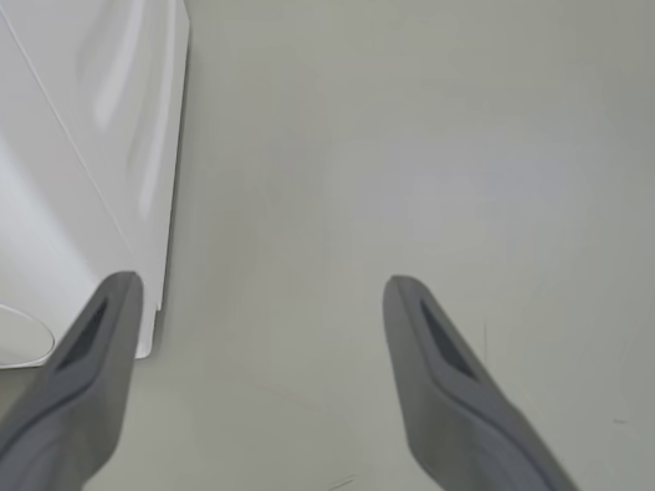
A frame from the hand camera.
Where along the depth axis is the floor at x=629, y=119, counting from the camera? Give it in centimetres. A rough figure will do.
About 54cm from the camera.
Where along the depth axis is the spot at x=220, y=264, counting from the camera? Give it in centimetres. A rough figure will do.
About 49cm from the camera.
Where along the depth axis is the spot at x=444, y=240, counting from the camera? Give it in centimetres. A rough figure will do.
About 49cm from the camera.
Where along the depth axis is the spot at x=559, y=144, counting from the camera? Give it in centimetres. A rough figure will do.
About 53cm from the camera.
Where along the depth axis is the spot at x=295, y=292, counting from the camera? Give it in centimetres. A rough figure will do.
About 47cm from the camera.
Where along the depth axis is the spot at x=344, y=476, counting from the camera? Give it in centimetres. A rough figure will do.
About 39cm from the camera.
